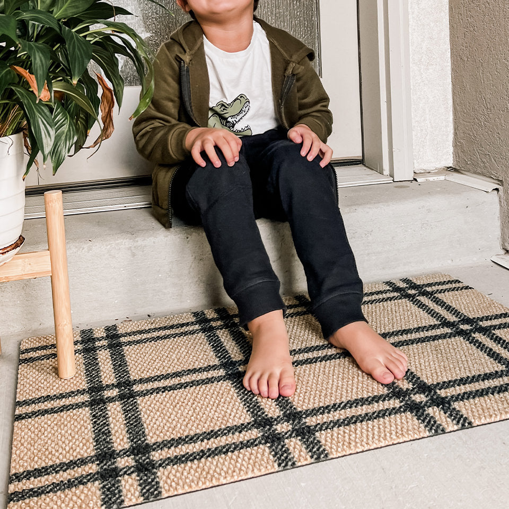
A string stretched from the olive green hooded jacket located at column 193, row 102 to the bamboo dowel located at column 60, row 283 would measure 2 feet.
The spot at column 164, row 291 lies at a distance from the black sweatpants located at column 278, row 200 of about 1 foot.
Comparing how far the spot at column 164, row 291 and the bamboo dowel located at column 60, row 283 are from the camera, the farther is the spot at column 164, row 291.
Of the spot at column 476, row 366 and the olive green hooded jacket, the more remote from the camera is the olive green hooded jacket.
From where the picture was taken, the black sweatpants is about 6 feet away.
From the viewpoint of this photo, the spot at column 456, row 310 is 6 feet away.
